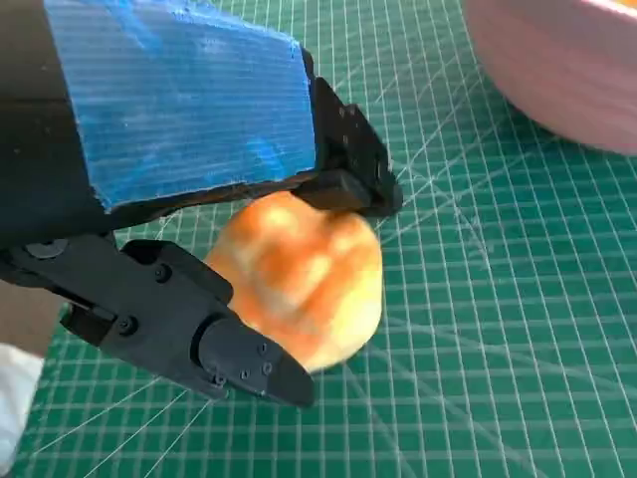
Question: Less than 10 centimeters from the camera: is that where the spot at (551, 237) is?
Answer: No

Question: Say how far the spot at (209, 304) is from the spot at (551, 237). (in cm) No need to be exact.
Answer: 16 centimeters

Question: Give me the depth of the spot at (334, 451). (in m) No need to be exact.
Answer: 0.15 meters

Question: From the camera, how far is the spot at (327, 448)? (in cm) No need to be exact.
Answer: 15 centimeters

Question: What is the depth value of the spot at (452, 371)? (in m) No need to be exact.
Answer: 0.16 meters

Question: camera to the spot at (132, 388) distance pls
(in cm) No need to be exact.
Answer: 17 centimeters

